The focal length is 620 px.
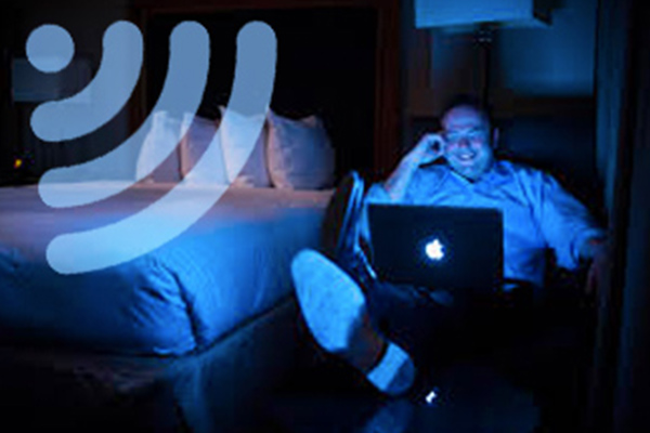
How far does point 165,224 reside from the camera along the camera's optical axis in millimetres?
1931

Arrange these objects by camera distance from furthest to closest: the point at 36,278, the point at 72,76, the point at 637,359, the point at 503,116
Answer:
the point at 72,76 → the point at 503,116 → the point at 36,278 → the point at 637,359

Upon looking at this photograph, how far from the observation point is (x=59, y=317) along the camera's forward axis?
5.37ft

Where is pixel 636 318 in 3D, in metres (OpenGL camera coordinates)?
(0.59, -0.19, -1.17)

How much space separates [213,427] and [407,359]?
589 millimetres

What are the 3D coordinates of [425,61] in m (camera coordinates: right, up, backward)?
(0.50, 0.77, -3.06)

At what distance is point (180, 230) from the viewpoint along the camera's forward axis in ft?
6.03

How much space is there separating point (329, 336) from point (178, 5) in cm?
292

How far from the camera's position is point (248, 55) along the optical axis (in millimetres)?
3793

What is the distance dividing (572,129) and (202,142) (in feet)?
6.46

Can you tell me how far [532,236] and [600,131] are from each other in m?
0.43

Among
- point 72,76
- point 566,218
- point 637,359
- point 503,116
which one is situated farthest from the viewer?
point 72,76

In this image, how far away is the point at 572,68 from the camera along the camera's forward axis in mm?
2578

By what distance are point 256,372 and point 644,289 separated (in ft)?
3.88

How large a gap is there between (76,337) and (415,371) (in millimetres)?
988

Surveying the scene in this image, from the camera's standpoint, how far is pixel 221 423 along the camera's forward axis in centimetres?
169

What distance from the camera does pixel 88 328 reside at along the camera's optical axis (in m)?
1.62

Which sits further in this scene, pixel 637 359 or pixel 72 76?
pixel 72 76

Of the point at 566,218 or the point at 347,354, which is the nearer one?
the point at 347,354

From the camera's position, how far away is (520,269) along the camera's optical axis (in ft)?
7.38

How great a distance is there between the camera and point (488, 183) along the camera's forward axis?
2.30 meters

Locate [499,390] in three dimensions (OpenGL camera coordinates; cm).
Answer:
(57, -56, -200)
